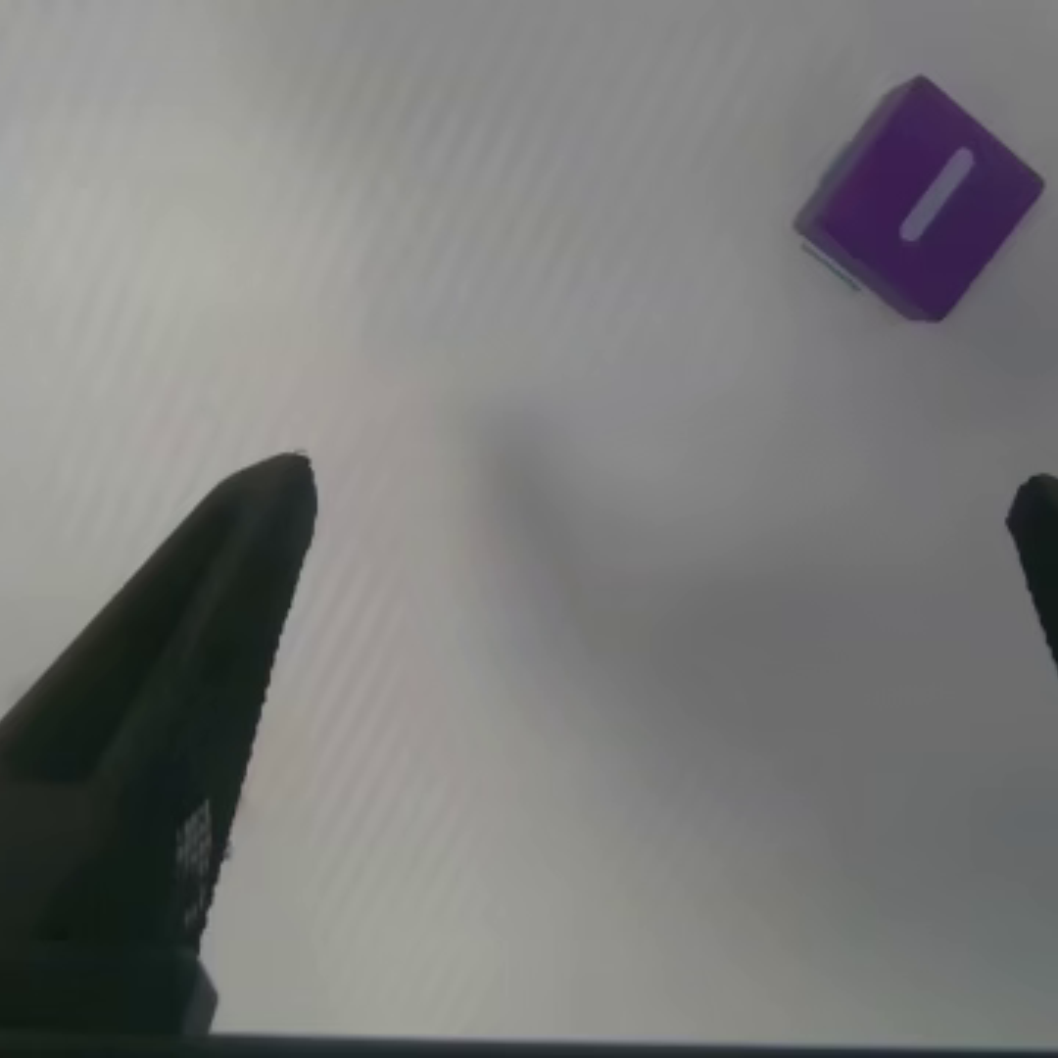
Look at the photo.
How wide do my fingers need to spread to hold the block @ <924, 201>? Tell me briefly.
The block @ <924, 201>: about 3.1 cm.
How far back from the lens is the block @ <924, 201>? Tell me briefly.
I'd estimate 15.7 cm.
